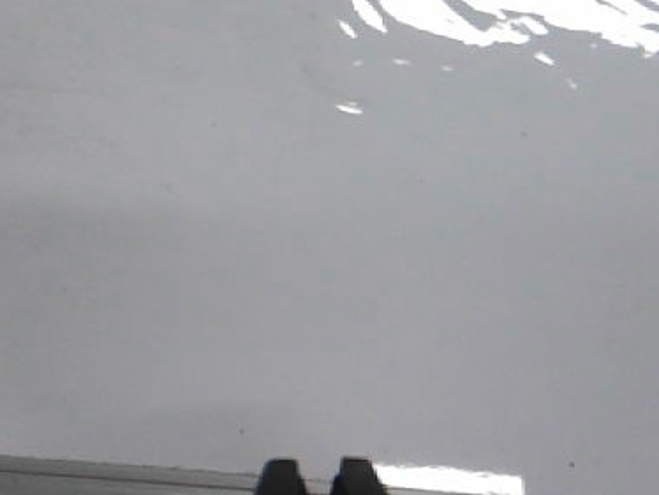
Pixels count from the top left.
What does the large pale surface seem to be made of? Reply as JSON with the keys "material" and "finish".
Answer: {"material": "unclear, possibly plastic or laminate", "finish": "glossy"}
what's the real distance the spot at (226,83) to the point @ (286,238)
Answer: 36 millimetres or so.
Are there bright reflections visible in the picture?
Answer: Yes, there are.
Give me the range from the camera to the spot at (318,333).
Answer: Close to 178 millimetres.
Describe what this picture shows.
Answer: A mostly bare, glossy grey-white surface with bright glare at the upper right and two dark gripper tips at the bottom edge.
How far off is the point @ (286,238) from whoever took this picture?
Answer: 181 millimetres, roughly.
